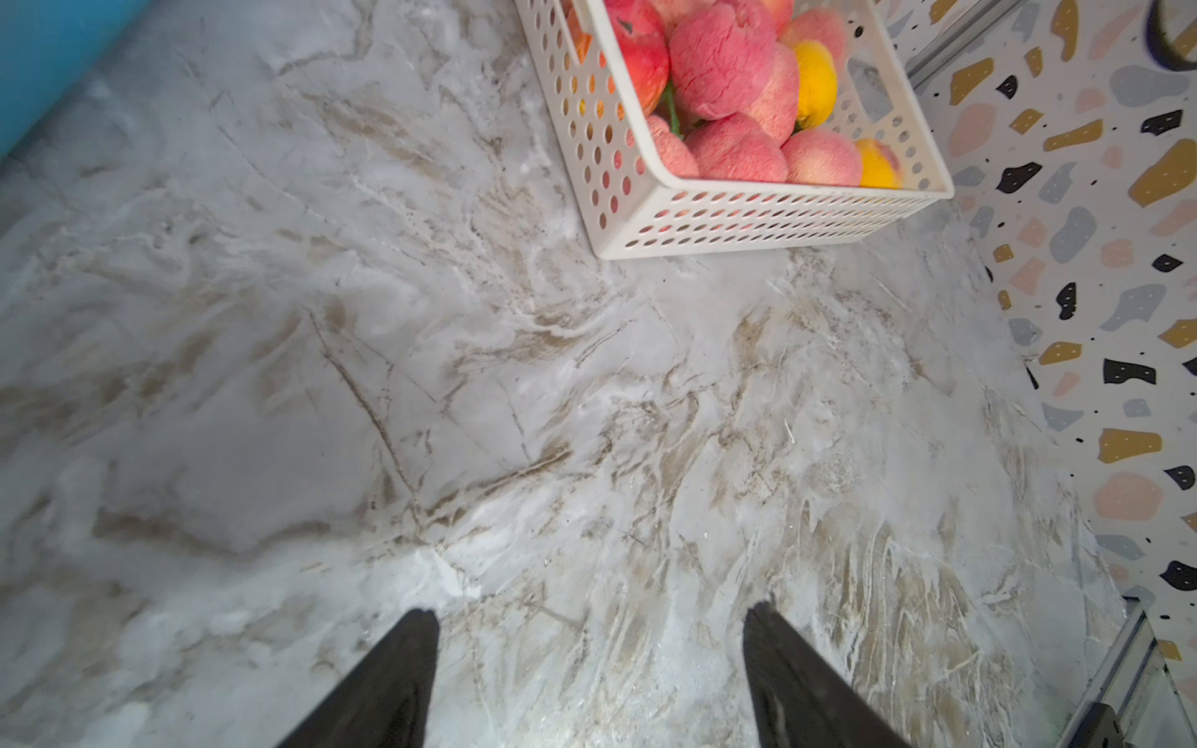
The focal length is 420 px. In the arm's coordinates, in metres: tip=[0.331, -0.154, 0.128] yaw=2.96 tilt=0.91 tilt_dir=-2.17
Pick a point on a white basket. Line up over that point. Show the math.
White basket: pixel (650, 214)
Where the gripper would land: (477, 588)
Offset right in the picture ≈ 0.062 m
Offset up in the picture ≈ 0.172 m
Picture right, in the arm's axes = (cos(yaw), sin(yaw)) = (cos(2.96), sin(2.96)) = (-0.984, 0.181)
Picture up, in the arm's axes = (-sin(yaw), cos(yaw)) = (-0.181, -0.984)
Move = offset right * picture right + offset up * picture up = 0.062 * (-0.984, 0.181) + 0.172 * (-0.181, -0.984) = (-0.092, -0.158) m
Goal = tip + move = (0.331, -0.154) + (-0.092, -0.158) = (0.239, -0.312) m
Distance to move = sqrt((-0.092)^2 + (-0.158)^2) = 0.183 m
Lined up already (within 0.02 m)? 0.183 >= 0.02, so no
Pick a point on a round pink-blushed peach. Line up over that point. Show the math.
Round pink-blushed peach: pixel (721, 42)
Where the gripper would land: (477, 588)
Offset right in the picture ≈ 0.088 m
Offset up in the picture ≈ 0.261 m
Picture right, in the arm's axes = (cos(yaw), sin(yaw)) = (cos(2.96), sin(2.96)) = (-0.984, 0.181)
Picture up, in the arm's axes = (-sin(yaw), cos(yaw)) = (-0.181, -0.984)
Move = offset right * picture right + offset up * picture up = 0.088 * (-0.984, 0.181) + 0.261 * (-0.181, -0.984) = (-0.134, -0.241) m
Goal = tip + move = (0.331, -0.154) + (-0.134, -0.241) = (0.197, -0.395) m
Distance to move = sqrt((-0.134)^2 + (-0.241)^2) = 0.276 m
Lined up already (within 0.02 m)? 0.276 >= 0.02, so no
